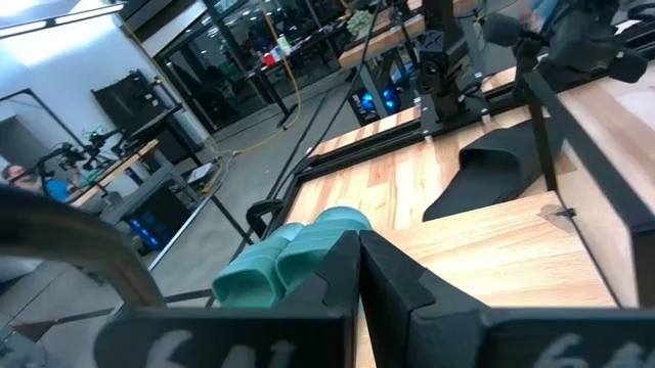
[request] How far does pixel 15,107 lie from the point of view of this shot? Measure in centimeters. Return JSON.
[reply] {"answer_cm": 339.6}
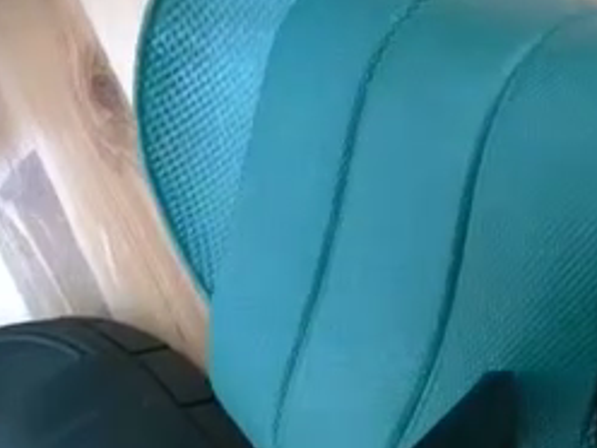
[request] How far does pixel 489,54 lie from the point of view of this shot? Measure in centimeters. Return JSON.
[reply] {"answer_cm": 11.1}
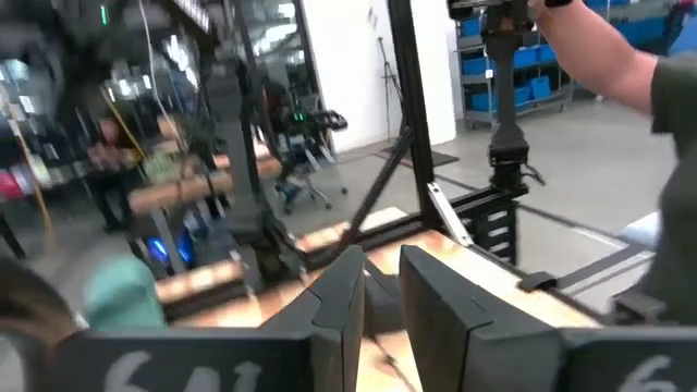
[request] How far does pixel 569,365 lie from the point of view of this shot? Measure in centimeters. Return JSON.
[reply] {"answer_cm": 3.6}
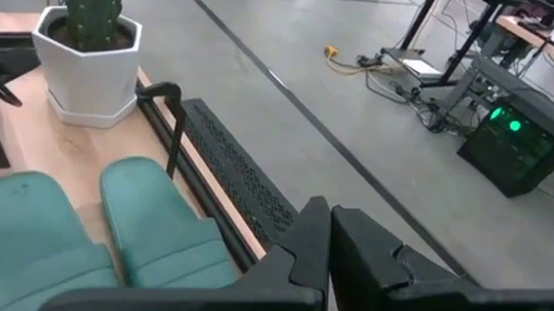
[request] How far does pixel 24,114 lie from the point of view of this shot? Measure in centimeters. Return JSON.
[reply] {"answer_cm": 56.6}
